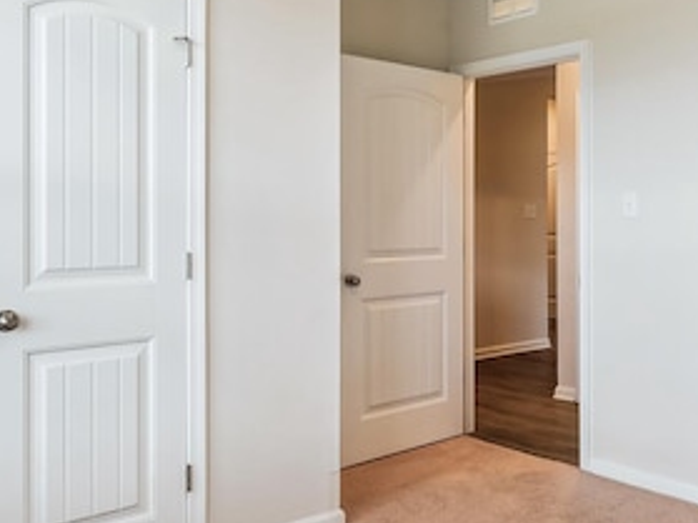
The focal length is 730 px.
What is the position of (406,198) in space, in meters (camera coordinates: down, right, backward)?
(-0.34, 0.32, -3.85)

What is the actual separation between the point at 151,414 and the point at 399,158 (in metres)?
1.84

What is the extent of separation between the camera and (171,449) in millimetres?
2603

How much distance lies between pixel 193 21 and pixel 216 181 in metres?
0.55

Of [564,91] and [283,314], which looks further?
[564,91]

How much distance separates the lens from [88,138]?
2.39 metres

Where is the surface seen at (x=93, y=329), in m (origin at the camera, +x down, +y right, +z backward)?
(0.20, -0.77, -2.45)

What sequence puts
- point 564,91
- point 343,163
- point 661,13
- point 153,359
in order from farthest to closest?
1. point 564,91
2. point 343,163
3. point 661,13
4. point 153,359

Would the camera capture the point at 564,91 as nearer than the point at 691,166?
No

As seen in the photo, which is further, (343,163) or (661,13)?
(343,163)

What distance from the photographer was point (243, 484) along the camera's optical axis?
276cm

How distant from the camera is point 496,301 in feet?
21.6

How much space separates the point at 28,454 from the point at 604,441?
94.5 inches

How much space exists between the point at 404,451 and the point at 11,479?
6.66 feet

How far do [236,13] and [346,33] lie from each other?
46.4 inches

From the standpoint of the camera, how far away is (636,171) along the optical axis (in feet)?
10.5

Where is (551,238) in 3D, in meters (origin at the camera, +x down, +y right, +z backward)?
(-0.23, 2.09, -7.25)

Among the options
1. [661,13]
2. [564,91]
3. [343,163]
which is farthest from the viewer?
[564,91]

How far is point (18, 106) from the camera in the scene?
7.47ft

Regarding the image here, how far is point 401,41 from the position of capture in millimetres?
3922

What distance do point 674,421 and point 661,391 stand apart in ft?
0.45

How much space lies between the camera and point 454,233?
13.3 ft

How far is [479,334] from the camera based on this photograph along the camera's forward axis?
21.2ft
